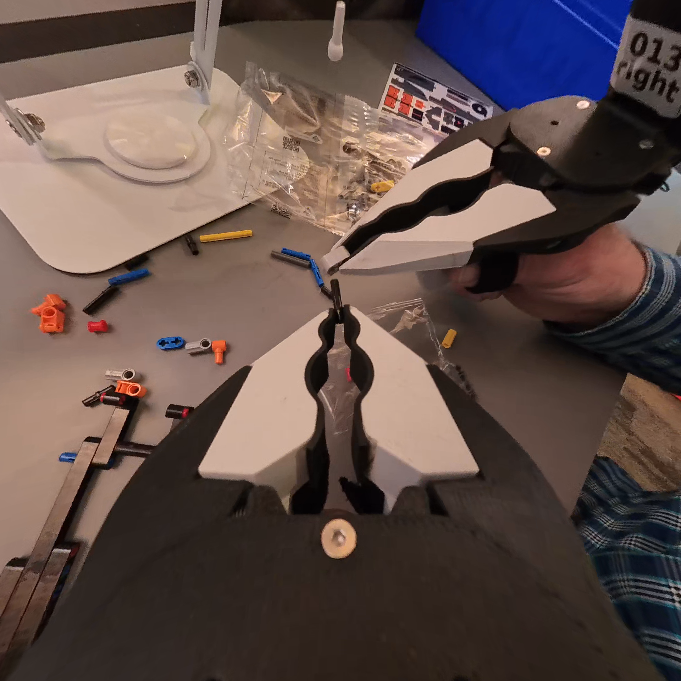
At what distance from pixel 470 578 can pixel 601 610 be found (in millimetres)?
21

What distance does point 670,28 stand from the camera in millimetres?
110

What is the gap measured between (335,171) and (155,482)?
29.4 cm

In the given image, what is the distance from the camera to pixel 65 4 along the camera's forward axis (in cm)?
27.7

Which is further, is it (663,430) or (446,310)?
(663,430)

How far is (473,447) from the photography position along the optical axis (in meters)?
0.069

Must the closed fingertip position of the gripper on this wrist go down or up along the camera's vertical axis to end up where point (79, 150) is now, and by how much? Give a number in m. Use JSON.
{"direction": "up", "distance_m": 0.128}

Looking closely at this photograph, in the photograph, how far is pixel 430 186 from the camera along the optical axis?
0.149 meters

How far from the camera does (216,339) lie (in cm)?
19.9

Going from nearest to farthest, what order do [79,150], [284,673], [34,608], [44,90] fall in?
1. [284,673]
2. [34,608]
3. [79,150]
4. [44,90]

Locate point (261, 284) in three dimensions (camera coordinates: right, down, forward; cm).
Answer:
(-6.2, -4.4, 22.2)

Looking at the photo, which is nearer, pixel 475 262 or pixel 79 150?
pixel 475 262

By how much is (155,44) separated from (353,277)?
0.316 m

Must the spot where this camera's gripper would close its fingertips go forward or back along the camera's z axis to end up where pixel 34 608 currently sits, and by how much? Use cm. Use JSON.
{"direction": "back", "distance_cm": 2.3}

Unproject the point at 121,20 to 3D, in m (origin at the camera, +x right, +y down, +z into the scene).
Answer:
(-0.220, -0.323, 0.288)

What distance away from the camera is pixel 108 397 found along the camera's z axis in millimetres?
151

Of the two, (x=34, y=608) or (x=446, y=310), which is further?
(x=446, y=310)

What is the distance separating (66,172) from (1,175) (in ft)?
0.120

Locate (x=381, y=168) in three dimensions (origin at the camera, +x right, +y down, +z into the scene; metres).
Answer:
(0.041, -0.172, 0.286)

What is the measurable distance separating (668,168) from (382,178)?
0.672 feet

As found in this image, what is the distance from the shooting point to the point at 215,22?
0.209 metres

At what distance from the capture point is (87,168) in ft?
0.710

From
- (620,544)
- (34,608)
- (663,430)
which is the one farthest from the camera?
(663,430)

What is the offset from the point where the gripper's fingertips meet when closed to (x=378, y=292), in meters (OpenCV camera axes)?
(0.033, -0.026, 0.094)

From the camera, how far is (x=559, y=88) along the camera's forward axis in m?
0.356

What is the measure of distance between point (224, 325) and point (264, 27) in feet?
1.274

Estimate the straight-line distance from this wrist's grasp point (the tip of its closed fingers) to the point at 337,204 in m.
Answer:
0.161
